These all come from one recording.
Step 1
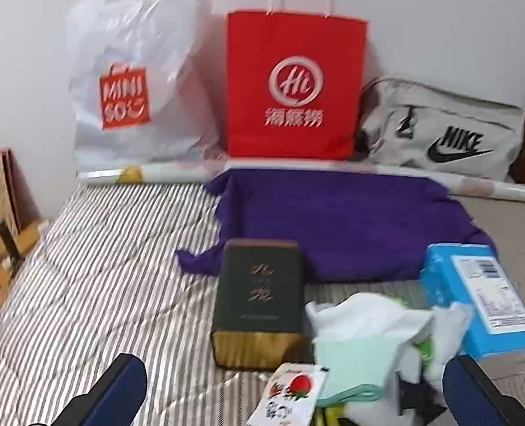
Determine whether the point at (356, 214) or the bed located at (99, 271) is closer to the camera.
The bed located at (99, 271) is closest.
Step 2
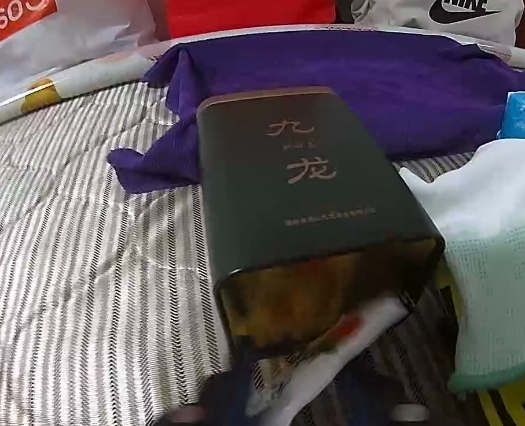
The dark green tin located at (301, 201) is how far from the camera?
That's 11.7 cm.
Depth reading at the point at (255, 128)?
I'd estimate 15.4 cm.
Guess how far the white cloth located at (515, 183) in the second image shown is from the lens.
Looks like 11.6 cm.
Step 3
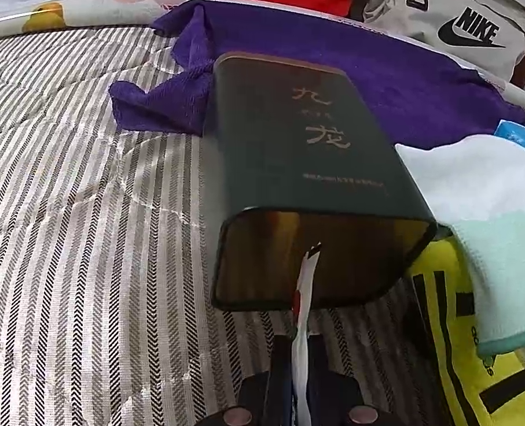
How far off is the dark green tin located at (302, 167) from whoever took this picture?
It's roughly 11.7 cm from the lens.
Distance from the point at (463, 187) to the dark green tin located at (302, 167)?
approx 7.7 cm
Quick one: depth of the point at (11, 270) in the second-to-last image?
Maybe 18.4 cm.
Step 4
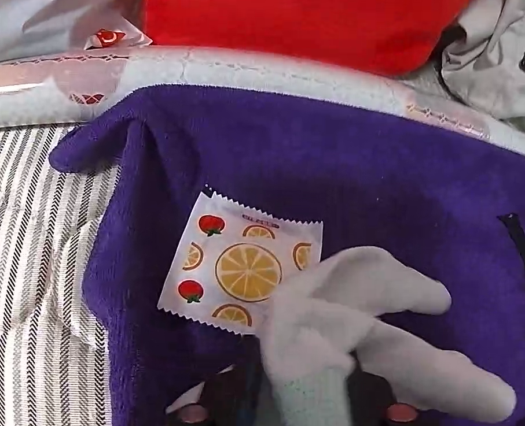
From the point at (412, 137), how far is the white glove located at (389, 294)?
About 10.6 cm.
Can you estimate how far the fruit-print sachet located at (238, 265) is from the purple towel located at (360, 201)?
Around 8.1 cm, point to point.
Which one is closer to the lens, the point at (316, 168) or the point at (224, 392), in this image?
The point at (224, 392) is closer.
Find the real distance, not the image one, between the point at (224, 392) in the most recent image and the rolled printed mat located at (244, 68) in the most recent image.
Looks like 15.2 cm.
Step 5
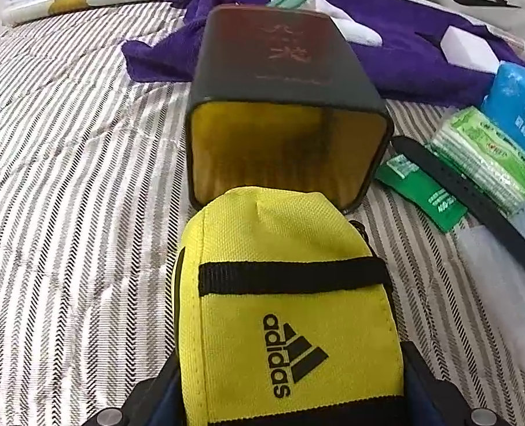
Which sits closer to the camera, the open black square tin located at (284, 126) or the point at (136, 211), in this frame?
It's the open black square tin located at (284, 126).
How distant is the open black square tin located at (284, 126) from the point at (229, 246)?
It's about 5.1 cm.
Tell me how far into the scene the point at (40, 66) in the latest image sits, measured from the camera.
25.9 cm from the camera.
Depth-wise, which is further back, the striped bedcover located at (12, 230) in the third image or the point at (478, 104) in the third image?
The point at (478, 104) in the third image is further.
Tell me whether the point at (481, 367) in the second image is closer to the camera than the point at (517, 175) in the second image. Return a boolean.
true
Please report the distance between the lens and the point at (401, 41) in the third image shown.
It's about 38.8 cm away.
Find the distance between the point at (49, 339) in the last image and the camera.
The depth is 11.9 cm.
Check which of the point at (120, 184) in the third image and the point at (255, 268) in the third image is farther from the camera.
The point at (120, 184) in the third image, it's more distant.
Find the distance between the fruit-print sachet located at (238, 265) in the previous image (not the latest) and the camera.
I'd say 15.2 cm.
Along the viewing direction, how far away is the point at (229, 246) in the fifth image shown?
Depth: 10.6 cm.
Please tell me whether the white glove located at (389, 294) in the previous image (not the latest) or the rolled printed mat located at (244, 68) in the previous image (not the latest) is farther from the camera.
The farther one is the rolled printed mat.
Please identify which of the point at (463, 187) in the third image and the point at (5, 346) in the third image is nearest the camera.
Should be the point at (5, 346) in the third image.
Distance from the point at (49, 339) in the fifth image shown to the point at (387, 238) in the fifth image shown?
Roughly 16.0 cm.
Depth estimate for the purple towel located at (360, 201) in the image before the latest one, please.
Estimated at 19.2 cm.
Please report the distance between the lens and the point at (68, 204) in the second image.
Depth: 22.6 cm.
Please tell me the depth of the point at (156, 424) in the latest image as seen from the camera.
Maybe 7.3 cm.
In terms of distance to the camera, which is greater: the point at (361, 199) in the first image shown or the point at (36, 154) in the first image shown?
The point at (36, 154) in the first image shown is deeper.
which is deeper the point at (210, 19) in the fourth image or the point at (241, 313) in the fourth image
That would be the point at (210, 19) in the fourth image.
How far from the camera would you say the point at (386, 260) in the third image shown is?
It's roughly 13.2 cm from the lens.
